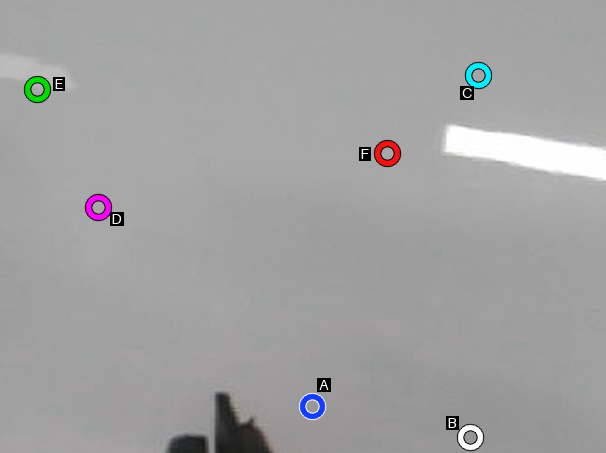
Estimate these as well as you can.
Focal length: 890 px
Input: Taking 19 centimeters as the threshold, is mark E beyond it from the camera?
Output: yes
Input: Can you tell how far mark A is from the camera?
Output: roughly 33.7 centimeters
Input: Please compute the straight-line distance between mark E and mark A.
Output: roughly 17.0 centimeters
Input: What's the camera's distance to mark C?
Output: roughly 32.3 centimeters
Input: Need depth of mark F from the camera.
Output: roughly 33.0 centimeters
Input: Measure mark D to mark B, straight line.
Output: roughly 16.7 centimeters
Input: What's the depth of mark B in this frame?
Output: roughly 32.5 centimeters
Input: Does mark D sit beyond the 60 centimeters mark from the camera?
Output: no
